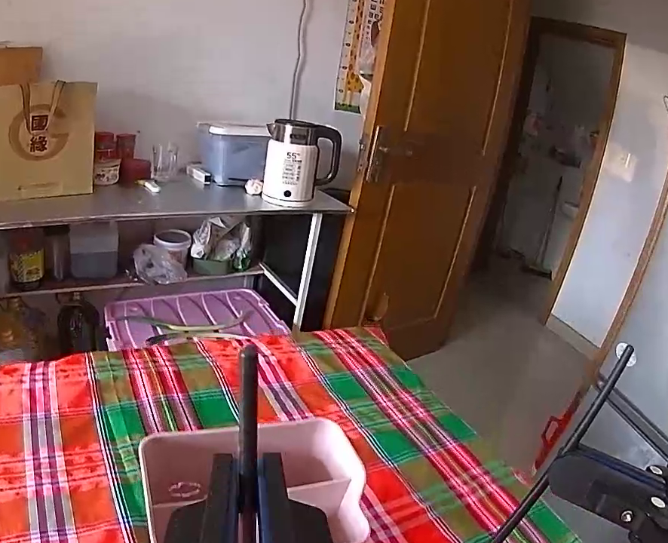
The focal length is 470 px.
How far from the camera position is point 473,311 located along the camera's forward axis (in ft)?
9.12

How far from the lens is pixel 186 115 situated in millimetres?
1454

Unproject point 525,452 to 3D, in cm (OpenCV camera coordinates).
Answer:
(80.6, 68.8, 167.4)

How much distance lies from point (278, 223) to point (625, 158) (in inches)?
84.84

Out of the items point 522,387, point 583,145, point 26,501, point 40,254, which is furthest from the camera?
point 583,145

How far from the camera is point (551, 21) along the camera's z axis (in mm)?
2582

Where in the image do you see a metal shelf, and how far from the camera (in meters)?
(133, 210), 1.068 meters

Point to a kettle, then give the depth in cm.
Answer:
[296,162], 125.1 cm

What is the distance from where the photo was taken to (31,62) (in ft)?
3.50

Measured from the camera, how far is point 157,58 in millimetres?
1325

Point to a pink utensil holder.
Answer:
(331, 483)

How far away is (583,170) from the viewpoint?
139.19 inches

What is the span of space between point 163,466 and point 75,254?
48.73 inches

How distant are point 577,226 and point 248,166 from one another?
2214 millimetres

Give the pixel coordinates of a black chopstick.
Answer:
(249, 408)

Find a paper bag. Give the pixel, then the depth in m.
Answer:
(38, 138), 0.991 m

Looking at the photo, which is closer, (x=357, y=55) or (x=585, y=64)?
(x=357, y=55)

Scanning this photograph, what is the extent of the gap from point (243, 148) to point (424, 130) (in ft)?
1.95

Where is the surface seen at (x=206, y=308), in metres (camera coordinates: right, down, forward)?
(-0.410, 0.115, 1.458)

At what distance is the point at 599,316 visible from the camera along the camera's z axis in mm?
2587

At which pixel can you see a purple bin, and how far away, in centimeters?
(195, 311), 142.2 centimeters

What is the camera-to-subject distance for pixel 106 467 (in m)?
0.39

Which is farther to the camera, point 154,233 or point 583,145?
point 583,145
